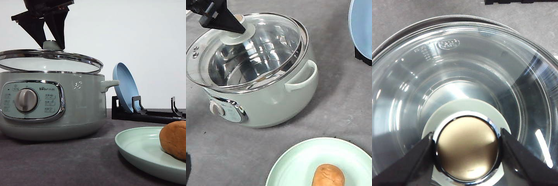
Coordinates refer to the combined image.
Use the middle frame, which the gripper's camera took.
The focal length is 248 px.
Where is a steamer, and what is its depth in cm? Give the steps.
Position in the image: (266, 97)
Endpoints: (208, 97), (309, 41)
Apparent size = √((309 - 208)² + (97 - 41)²) = 115 px
Physical size ≈ 22.8 cm
Depth = focal length × physical size / apparent size = 248 × 22.8 / 115 = 49.2 cm
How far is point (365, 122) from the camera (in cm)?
49.7
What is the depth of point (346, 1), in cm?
77.3
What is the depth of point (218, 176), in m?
0.504
